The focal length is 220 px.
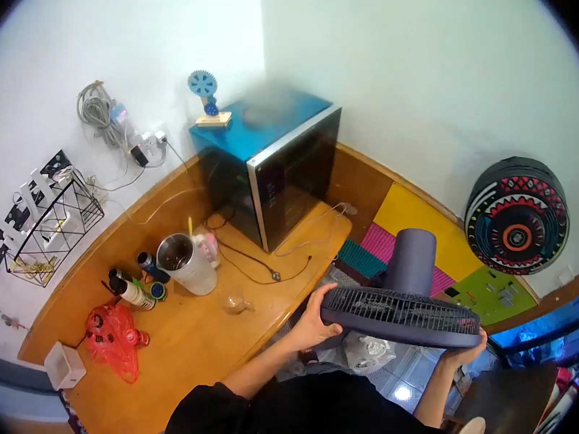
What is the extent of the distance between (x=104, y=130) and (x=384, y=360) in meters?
1.563

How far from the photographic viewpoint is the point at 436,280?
32.55 inches

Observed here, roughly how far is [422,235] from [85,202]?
938mm

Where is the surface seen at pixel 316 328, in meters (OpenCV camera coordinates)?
(0.049, 0.195, 0.356)

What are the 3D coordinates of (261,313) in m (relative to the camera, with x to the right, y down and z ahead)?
(-0.103, 0.359, 0.773)

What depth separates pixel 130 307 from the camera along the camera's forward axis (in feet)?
2.307

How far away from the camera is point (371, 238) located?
1.044 meters

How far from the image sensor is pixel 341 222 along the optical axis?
0.977 m

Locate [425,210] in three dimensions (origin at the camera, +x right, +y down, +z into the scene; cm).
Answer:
(54.0, -3.0, 77.0)

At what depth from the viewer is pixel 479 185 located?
46.9 cm

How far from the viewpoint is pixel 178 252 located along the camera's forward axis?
2.253 ft

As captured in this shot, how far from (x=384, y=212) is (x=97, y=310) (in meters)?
1.318

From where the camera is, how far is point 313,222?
96.8cm

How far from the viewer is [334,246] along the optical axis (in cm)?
91.7

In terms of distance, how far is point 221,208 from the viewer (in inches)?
39.03
